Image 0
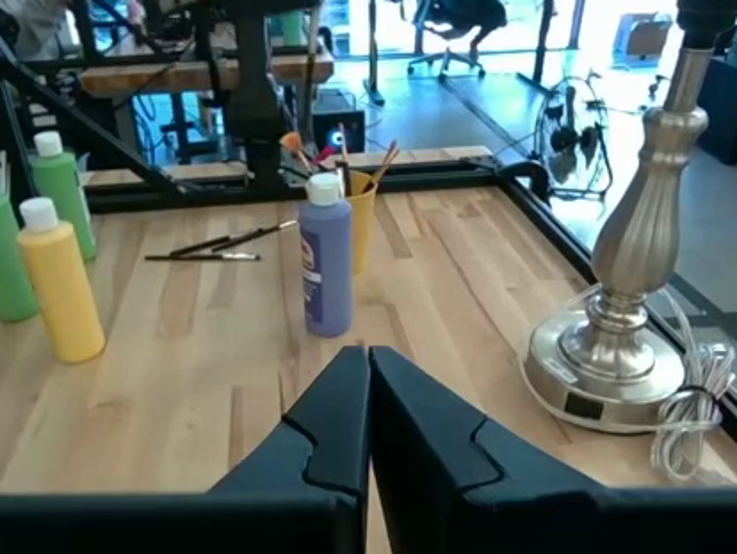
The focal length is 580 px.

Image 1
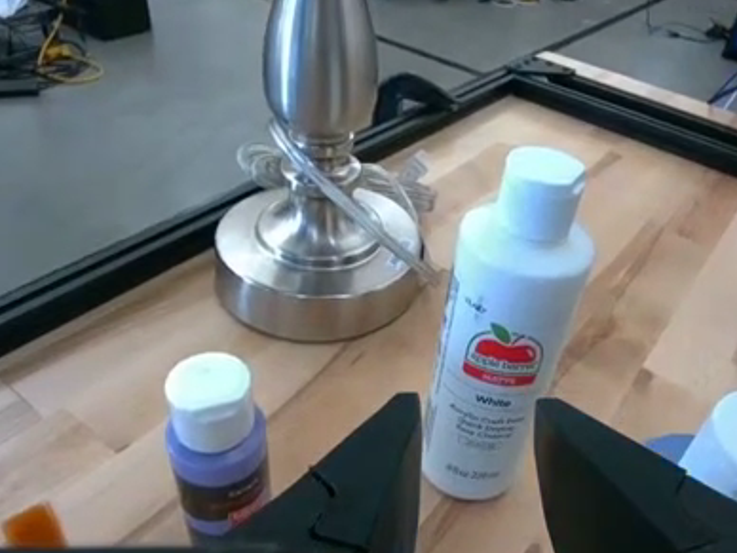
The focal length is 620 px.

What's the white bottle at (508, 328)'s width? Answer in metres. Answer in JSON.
{"value_m": 0.046}
